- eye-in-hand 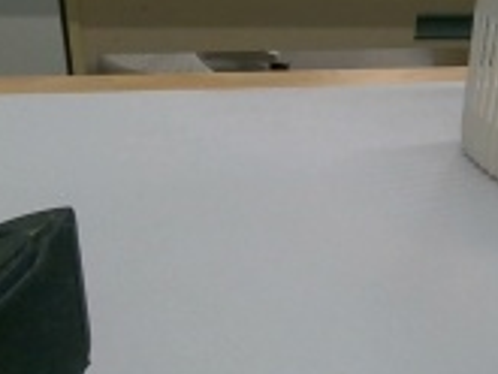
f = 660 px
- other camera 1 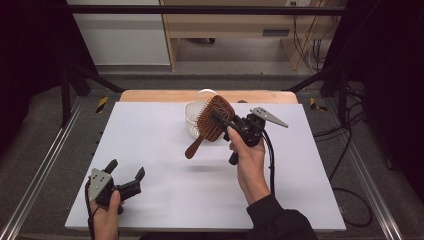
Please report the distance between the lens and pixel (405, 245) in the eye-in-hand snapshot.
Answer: It's 28.5cm away.
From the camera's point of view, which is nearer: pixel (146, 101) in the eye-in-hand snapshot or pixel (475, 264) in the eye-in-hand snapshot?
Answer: Pixel (475, 264) in the eye-in-hand snapshot is nearer.
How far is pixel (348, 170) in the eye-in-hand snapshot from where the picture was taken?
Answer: Estimated at 34.9cm.
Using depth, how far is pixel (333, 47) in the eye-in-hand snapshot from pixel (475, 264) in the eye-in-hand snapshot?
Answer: I get 134.5cm.
